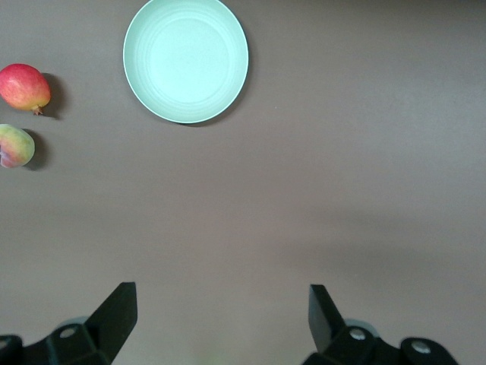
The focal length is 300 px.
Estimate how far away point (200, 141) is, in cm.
57.6
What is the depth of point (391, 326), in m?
0.619
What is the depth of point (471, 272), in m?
0.594
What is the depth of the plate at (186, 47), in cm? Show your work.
Real span ~ 22.8 cm
Edges: (123, 61), (247, 61)
Apparent span = 247 - 123 = 124 px
Distance = focal length * real span / apparent span = 300 * 22.8 / 124 = 55.2 cm
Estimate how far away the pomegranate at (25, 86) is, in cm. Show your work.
Real span ~ 7.8 cm
Edges: (25, 65), (25, 109)
Apparent span = 109 - 65 = 44 px
Distance = focal length * real span / apparent span = 300 * 7.8 / 44 = 53.2 cm
